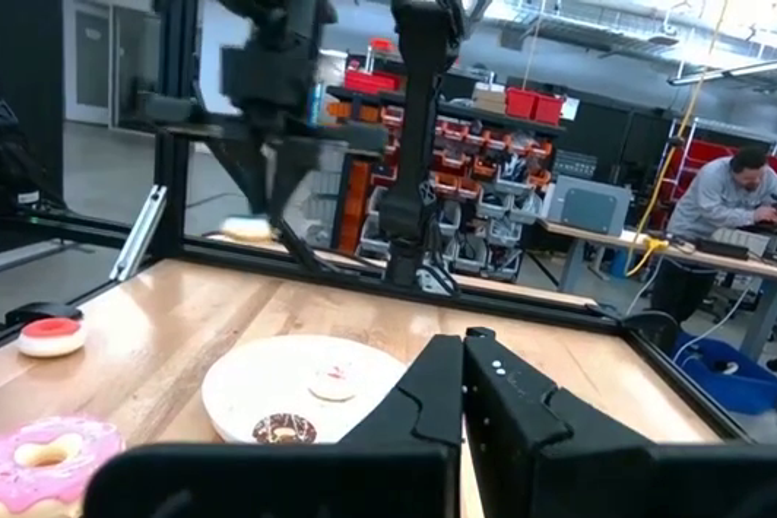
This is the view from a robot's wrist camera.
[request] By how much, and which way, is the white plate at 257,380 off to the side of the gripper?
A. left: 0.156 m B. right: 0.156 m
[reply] A
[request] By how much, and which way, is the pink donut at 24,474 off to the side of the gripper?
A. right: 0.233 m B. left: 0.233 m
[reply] B
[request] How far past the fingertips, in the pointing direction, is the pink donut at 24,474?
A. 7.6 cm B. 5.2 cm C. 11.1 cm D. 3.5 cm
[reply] C
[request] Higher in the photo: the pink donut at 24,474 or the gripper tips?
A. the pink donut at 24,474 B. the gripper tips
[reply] B
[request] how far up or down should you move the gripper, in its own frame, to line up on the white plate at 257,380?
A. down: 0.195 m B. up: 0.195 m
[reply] A
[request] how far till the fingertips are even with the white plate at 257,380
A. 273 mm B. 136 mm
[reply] A
